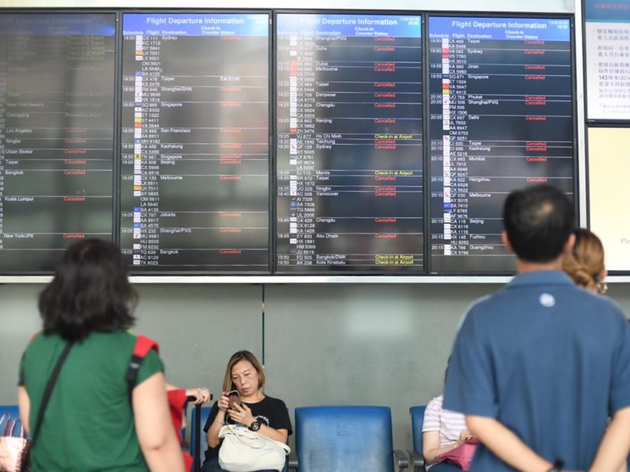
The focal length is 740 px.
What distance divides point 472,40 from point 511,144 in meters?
0.62

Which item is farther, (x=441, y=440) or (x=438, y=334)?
(x=438, y=334)

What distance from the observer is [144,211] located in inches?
156

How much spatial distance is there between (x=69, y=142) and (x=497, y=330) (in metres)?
2.96

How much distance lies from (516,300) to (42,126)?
10.1ft

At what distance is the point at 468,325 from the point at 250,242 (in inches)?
91.3

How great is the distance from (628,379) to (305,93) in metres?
2.67

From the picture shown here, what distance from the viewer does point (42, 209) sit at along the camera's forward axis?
13.1 feet

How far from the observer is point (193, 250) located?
3963 mm

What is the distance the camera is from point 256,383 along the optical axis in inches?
151

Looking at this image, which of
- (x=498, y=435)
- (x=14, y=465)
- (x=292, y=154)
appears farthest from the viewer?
(x=292, y=154)

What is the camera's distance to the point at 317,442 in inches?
149

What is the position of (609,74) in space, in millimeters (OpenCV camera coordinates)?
(1657, -908, 4198)

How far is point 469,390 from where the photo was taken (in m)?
1.74

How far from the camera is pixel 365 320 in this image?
4.24 metres

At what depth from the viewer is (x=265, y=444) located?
11.7ft

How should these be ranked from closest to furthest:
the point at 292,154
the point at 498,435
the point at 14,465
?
the point at 498,435, the point at 14,465, the point at 292,154

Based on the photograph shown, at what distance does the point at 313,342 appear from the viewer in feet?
13.9

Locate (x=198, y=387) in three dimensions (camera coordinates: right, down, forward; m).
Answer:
(-0.65, 0.85, 4.17)

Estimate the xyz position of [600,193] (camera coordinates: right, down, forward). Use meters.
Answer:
(1.59, -0.23, 4.14)

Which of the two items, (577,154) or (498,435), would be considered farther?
(577,154)

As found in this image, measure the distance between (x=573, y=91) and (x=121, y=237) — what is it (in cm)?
262
